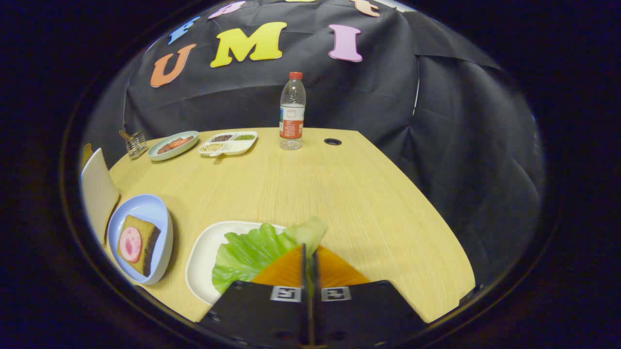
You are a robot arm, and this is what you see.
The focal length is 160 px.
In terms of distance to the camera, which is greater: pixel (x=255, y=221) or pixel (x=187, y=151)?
pixel (x=187, y=151)

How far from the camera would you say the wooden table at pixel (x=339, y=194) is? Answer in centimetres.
26.7 centimetres

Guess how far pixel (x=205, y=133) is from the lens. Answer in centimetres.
52.5 centimetres

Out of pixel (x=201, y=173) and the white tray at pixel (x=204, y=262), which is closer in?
the white tray at pixel (x=204, y=262)

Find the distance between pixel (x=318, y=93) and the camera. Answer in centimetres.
63.1 centimetres

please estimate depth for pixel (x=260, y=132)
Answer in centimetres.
52.4 centimetres

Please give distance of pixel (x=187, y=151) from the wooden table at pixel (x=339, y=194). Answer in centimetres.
49.6 centimetres

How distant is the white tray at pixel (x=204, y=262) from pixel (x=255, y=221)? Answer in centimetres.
10.5 centimetres

